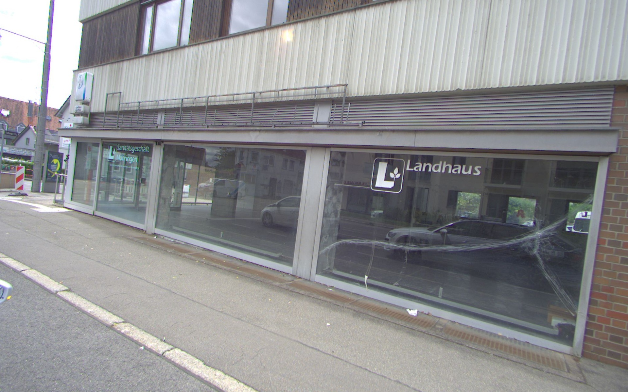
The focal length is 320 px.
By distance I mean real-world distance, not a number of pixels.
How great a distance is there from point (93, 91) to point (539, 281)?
13.6 metres

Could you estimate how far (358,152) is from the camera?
5225 mm

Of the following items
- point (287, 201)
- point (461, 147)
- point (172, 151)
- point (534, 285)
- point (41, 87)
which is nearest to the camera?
point (461, 147)

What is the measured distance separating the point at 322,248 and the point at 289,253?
1572 mm

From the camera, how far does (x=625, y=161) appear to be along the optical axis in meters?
3.55

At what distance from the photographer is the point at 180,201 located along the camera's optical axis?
13.6 meters

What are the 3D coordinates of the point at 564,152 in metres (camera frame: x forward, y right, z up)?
(3.69, 2.85, 0.57)

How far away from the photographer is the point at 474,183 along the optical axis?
45.9 feet

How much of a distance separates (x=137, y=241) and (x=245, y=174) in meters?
12.9

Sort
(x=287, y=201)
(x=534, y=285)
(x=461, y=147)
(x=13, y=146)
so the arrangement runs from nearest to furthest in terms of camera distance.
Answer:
1. (x=461, y=147)
2. (x=534, y=285)
3. (x=287, y=201)
4. (x=13, y=146)

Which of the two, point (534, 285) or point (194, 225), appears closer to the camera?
point (534, 285)

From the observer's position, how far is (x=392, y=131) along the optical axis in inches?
181

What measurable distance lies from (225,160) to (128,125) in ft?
15.9

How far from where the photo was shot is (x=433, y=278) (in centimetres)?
662

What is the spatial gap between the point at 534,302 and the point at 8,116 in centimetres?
8456

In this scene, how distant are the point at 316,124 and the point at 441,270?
459 cm

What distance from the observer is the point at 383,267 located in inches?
278

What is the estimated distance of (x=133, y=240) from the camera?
24.2ft

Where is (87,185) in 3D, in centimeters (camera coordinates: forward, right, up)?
(1032, -727, 59)

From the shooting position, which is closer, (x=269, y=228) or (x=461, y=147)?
(x=461, y=147)

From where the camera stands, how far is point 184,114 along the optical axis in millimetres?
7708

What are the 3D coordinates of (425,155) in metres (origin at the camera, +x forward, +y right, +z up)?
(4.71, 1.60, 0.70)

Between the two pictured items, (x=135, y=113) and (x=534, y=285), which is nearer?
(x=534, y=285)
